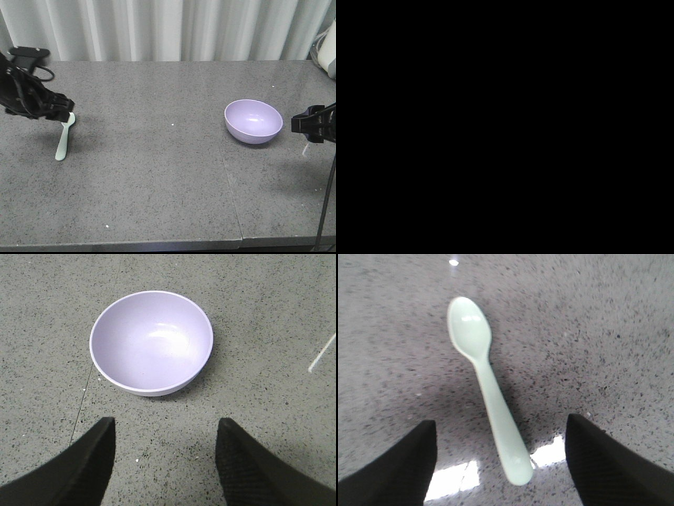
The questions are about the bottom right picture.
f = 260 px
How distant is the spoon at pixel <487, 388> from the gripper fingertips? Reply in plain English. Distance from the fingertips to the spoon at pixel <487, 388>: 97 millimeters.
